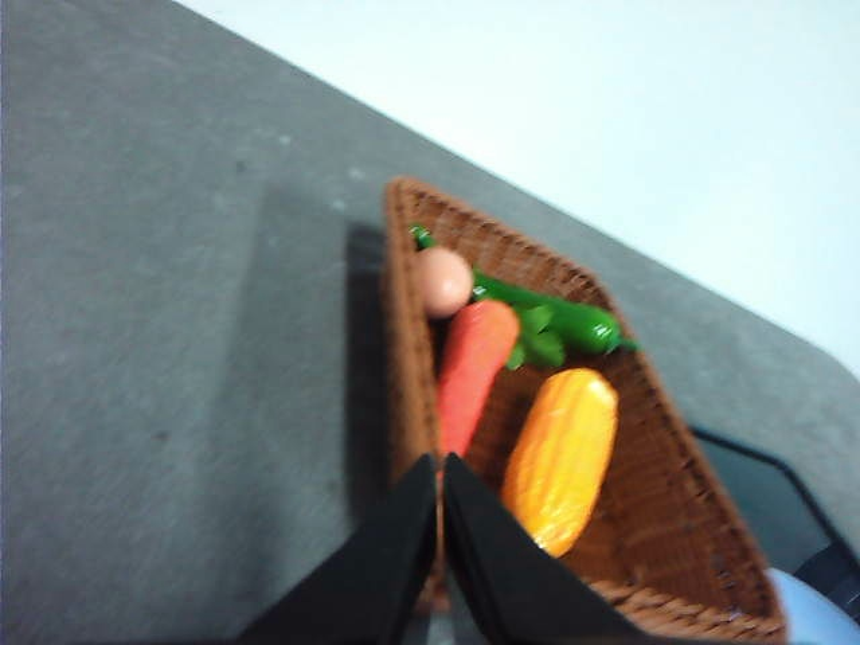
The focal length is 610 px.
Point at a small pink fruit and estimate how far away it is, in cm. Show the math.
Pixel: (442, 281)
Endpoints: (435, 246), (454, 312)
Apparent span = √((454 − 435)² + (312 − 246)²) = 69 px
Physical span ≈ 4.5 cm
Distance = focal length × physical span ÷ apparent span = 610 × 4.5 ÷ 69 = 39.8 cm
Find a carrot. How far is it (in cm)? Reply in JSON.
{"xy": [469, 368], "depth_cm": 32.0}
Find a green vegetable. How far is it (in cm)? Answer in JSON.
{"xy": [566, 323], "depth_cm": 41.5}
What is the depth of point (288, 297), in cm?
35.6
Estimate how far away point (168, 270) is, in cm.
31.8
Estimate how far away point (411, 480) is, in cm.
10.7
